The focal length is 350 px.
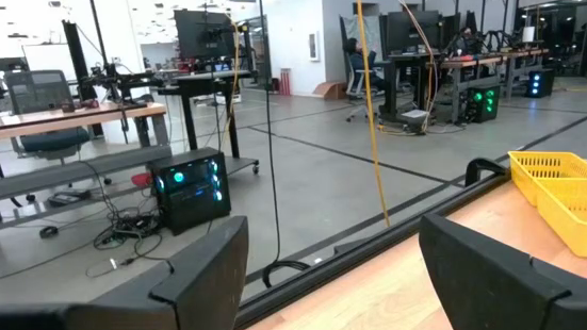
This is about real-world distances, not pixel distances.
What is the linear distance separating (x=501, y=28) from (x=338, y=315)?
19.603ft

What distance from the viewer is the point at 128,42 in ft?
13.04

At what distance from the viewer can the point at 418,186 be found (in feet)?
9.22

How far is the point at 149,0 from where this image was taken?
4155mm

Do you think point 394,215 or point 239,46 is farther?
point 239,46

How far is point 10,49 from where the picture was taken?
3950 mm

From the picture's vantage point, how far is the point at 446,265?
0.09 m

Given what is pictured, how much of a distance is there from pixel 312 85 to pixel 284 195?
3889 millimetres

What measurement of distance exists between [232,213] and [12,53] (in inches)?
135.30

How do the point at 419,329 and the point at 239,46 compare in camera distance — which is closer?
the point at 419,329

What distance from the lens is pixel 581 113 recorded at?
4392 mm

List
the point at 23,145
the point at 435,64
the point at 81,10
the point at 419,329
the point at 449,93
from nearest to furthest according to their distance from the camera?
1. the point at 419,329
2. the point at 23,145
3. the point at 81,10
4. the point at 435,64
5. the point at 449,93

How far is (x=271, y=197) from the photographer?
2914mm

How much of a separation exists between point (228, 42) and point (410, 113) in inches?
107.92

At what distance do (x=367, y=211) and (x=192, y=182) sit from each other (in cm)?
128.7

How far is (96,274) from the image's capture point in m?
2.06

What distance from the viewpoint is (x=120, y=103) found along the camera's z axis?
101.66 inches

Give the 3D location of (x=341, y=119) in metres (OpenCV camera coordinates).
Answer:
(0.736, -0.691, 5.270)

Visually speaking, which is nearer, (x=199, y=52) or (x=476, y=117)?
(x=199, y=52)

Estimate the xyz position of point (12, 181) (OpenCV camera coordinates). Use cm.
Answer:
(-169.2, 9.9, 209.2)

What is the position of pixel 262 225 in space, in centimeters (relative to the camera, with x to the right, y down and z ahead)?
(-21.7, 42.6, 245.1)

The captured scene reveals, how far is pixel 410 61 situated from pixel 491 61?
1.11 meters

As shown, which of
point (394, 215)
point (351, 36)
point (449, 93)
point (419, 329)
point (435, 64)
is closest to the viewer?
point (419, 329)
